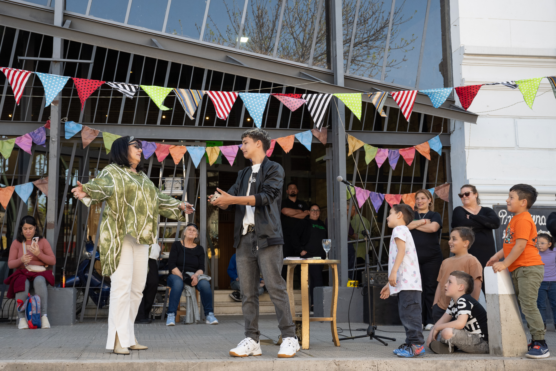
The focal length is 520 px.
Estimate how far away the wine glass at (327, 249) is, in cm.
514.8
